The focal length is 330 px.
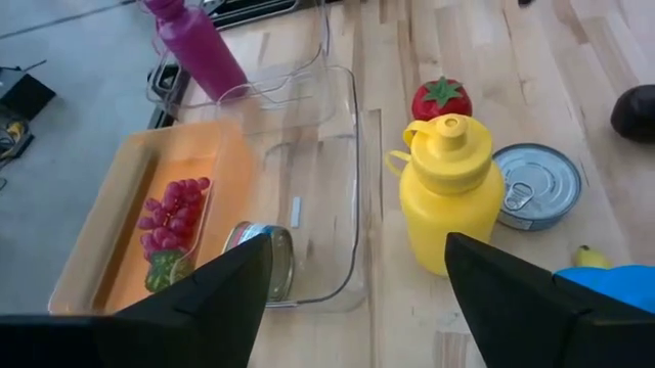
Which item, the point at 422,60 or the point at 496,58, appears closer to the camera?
the point at 496,58

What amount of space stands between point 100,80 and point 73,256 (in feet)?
8.89

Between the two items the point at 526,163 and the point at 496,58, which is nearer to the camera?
the point at 526,163

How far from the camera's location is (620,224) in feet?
1.01

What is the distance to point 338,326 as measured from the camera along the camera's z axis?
33.5 centimetres

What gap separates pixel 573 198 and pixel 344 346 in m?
0.26

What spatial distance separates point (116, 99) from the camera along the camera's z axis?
232.3cm

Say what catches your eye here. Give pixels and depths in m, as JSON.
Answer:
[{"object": "red tomato", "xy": [440, 97], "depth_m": 0.363}]

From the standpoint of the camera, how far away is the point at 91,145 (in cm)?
213.3

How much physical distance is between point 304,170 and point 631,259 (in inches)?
13.71

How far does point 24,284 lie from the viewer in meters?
1.69

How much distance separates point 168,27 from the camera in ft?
1.46

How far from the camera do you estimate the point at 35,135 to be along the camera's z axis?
2.38m

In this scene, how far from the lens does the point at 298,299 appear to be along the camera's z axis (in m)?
0.36

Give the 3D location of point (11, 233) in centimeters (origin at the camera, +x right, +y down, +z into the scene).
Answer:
(-186.5, 27.4, 192.2)

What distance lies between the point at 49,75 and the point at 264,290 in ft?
12.14

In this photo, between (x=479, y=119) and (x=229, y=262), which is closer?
(x=229, y=262)

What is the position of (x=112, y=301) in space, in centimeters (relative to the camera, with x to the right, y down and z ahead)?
(-28.1, 14.7, 42.3)
